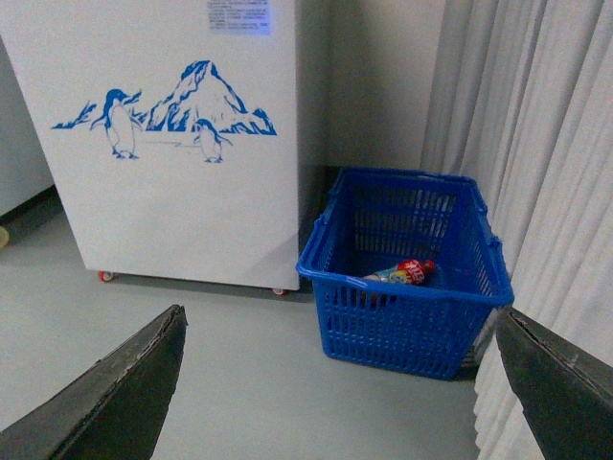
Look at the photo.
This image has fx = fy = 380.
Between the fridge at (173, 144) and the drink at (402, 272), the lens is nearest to the fridge.
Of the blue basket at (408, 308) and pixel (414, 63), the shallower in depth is the blue basket at (408, 308).
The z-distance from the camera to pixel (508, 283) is 55.6 centimeters.
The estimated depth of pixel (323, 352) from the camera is 79.1 centimeters.
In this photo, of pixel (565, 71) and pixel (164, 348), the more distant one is pixel (565, 71).
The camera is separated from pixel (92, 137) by 72.2 centimeters.
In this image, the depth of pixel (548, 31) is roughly 46.2 centimeters.
